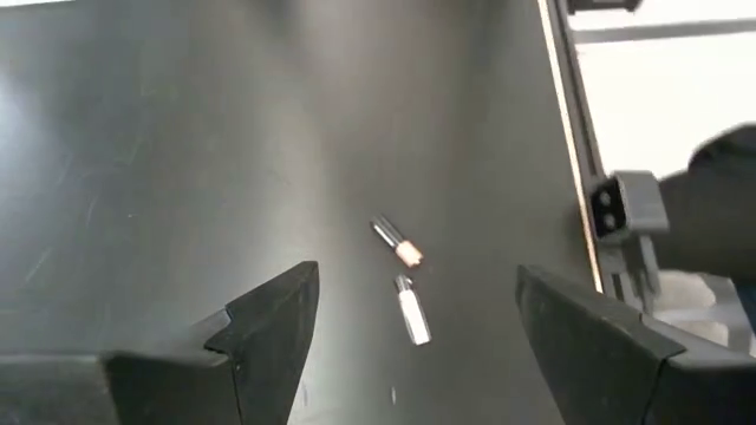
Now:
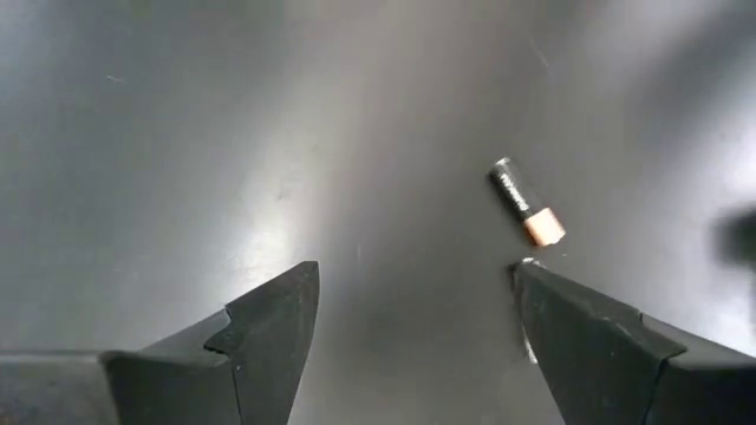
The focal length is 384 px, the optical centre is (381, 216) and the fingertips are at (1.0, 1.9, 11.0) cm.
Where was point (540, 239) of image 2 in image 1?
[407, 262]
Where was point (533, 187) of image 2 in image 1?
[397, 229]
